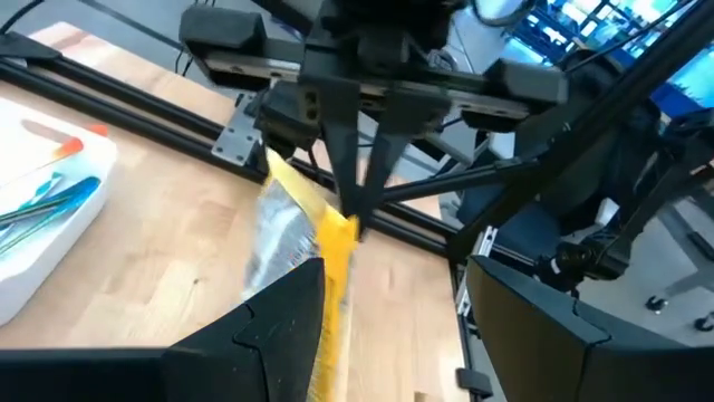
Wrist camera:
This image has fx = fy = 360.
I want to know how far point [686, 287] is from the camera. A rough figure will do. 307 cm
What distance is point [690, 231] from the camera at? A rough figure will do. 335 cm
What's the distance to point [424, 303] from the camera position? A rough figure will do. 56 cm
